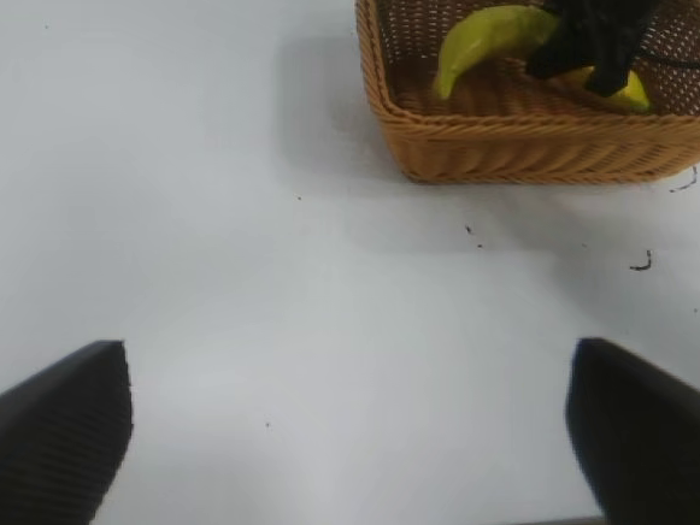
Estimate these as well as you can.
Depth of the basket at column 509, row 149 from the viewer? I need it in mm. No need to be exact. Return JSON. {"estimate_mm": 349}
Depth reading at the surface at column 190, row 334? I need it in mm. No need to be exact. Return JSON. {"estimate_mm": 328}
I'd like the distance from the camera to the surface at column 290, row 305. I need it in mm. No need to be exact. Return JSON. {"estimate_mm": 340}
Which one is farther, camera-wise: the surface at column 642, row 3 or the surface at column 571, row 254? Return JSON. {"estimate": "surface at column 571, row 254"}
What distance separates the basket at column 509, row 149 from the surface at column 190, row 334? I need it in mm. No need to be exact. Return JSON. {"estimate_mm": 201}
